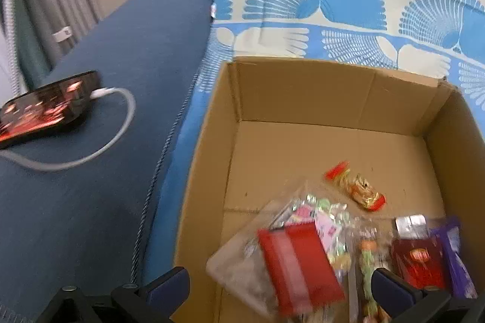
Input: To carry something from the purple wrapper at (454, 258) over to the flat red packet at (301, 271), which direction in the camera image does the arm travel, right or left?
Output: left
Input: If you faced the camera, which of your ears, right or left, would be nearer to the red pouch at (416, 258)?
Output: left
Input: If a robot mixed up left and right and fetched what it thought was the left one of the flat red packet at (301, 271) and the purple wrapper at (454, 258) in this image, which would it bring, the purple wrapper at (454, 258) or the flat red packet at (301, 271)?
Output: the purple wrapper
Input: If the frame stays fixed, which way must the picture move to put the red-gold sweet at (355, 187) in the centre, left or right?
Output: left
